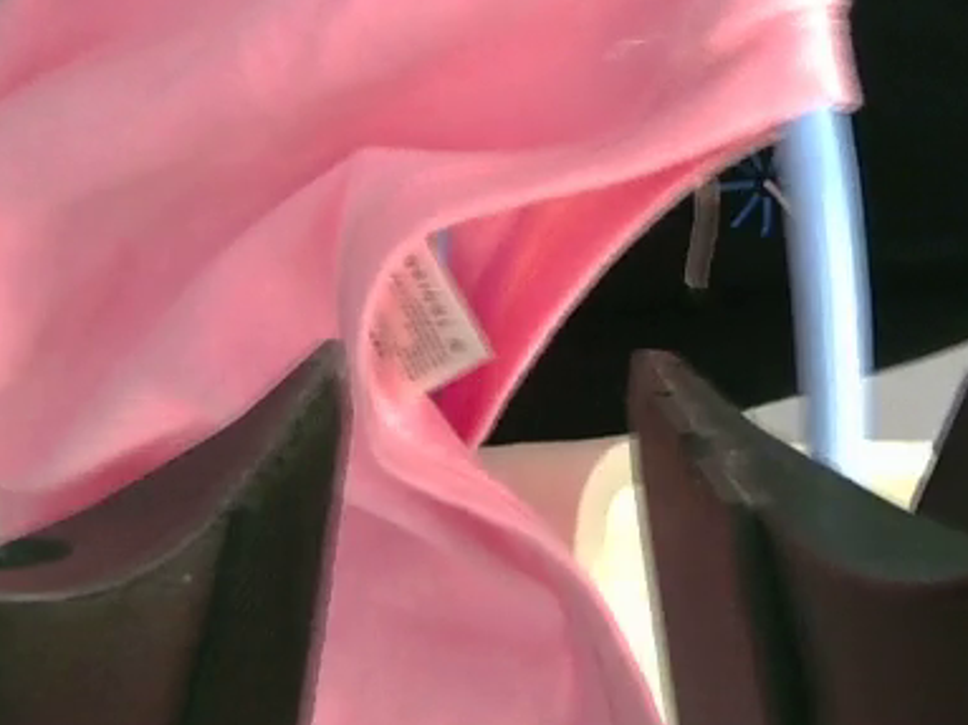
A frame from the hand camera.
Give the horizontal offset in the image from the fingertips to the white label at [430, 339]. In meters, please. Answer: Approximately 0.013 m left.
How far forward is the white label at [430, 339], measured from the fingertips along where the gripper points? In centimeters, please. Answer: Roughly 2.5 cm ahead of the tips.
